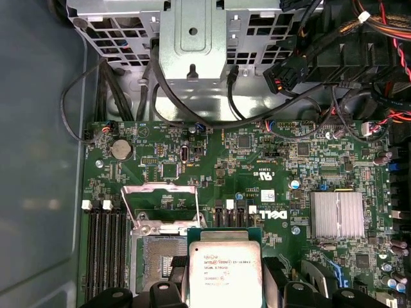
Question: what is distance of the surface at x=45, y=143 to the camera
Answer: Roughly 20.5 cm from the viewpoint.

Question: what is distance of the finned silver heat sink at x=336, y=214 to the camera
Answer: Roughly 23.5 cm from the viewpoint.

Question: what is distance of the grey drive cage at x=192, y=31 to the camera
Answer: Roughly 18.4 cm from the viewpoint.

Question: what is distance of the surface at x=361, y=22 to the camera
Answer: Roughly 15.6 cm from the viewpoint.

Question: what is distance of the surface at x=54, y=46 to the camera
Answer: Roughly 21.2 cm from the viewpoint.

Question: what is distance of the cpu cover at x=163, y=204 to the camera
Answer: Roughly 25.1 cm from the viewpoint.

